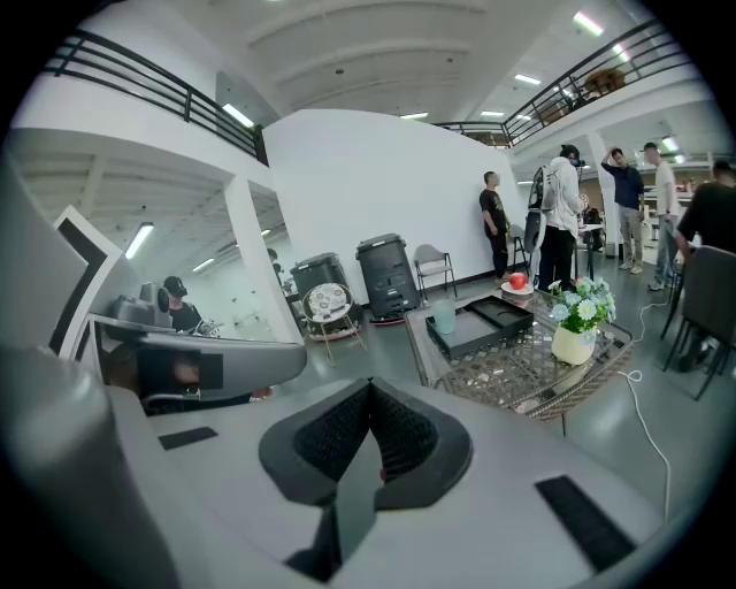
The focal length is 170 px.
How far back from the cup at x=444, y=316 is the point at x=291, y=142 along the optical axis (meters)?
1.70 metres
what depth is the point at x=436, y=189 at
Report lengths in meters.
2.37 metres
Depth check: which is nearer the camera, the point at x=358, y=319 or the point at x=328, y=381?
The point at x=328, y=381
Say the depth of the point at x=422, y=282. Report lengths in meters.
2.41 metres
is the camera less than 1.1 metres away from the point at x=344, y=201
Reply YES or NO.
NO
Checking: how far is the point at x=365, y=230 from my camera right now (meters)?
2.57 metres
